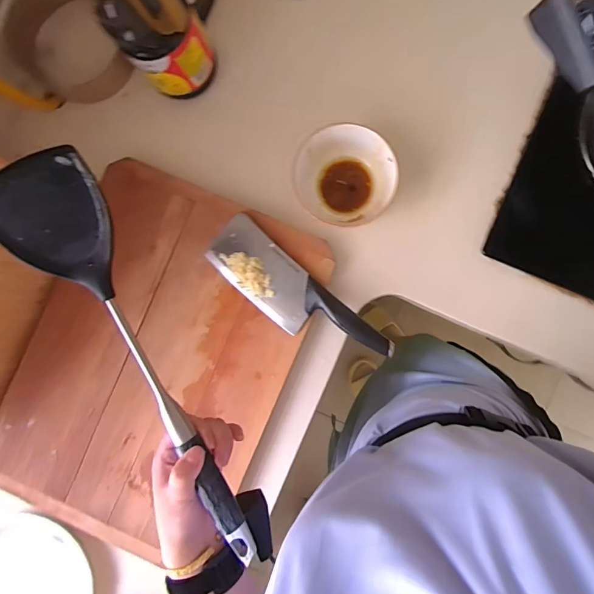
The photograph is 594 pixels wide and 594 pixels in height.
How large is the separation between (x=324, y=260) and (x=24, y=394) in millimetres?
454

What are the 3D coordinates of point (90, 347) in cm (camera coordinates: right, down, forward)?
(-27.7, 6.9, 56.9)

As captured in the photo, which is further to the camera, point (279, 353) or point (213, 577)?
point (279, 353)

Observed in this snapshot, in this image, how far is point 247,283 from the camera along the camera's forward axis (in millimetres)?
531

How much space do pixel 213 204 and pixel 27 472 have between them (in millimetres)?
440

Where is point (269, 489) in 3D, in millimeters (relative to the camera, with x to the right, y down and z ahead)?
(-34, 261, 547)

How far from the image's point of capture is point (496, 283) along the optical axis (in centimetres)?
54.1

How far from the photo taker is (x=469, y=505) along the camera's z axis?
9.36 inches

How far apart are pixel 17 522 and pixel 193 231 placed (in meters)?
0.476

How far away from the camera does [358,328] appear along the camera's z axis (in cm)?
50.8

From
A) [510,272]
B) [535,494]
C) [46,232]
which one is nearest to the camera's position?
[535,494]

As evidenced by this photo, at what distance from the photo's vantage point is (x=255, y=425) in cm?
53.8

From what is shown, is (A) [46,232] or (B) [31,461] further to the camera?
(B) [31,461]

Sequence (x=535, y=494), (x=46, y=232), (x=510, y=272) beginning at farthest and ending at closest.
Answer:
(x=510, y=272)
(x=46, y=232)
(x=535, y=494)

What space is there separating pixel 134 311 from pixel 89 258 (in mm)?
201

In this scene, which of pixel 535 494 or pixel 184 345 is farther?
pixel 184 345

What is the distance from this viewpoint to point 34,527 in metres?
0.603

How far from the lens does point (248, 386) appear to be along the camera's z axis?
0.540 meters

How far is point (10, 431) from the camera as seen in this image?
583 millimetres

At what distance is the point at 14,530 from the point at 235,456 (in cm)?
33.7

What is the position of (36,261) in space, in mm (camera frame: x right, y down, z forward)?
(-220, -30, 362)

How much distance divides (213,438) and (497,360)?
0.813 meters

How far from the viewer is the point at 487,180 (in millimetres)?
541
